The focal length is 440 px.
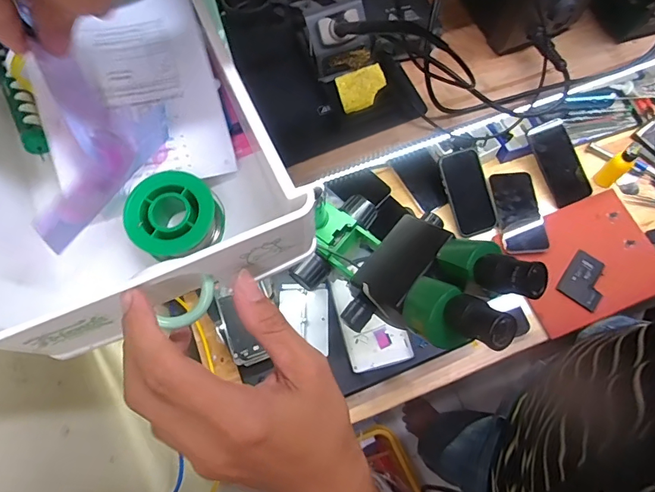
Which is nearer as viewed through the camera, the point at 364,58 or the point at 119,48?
the point at 119,48

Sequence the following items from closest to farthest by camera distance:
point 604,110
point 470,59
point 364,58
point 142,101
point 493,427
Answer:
point 142,101 < point 364,58 < point 470,59 < point 493,427 < point 604,110

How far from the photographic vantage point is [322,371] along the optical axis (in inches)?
9.36

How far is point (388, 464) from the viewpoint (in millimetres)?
1151

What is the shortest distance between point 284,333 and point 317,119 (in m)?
0.344

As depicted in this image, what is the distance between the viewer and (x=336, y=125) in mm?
513

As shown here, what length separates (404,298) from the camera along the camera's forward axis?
0.469m

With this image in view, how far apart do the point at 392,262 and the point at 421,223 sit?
57 mm

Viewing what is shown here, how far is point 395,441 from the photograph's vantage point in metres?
1.096

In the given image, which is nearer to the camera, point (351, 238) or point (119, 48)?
point (119, 48)

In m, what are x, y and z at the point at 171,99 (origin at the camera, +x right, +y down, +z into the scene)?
(-0.104, -0.097, 0.292)

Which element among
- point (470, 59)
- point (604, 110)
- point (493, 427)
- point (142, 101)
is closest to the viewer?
point (142, 101)

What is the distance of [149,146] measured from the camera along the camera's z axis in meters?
0.278

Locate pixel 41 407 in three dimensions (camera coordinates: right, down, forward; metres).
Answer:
(-0.239, 0.135, 0.366)

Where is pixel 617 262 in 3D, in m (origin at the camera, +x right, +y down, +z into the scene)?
(0.479, 0.027, 0.724)

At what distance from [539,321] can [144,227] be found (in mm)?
641

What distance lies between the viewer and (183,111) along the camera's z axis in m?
0.292

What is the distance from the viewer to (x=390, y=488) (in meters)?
1.150

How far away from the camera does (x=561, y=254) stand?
73.2 centimetres

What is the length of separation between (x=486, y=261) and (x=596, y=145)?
21.03 inches

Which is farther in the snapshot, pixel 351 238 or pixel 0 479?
pixel 351 238

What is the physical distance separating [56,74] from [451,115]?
405 mm

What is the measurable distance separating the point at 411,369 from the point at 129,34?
0.578 metres
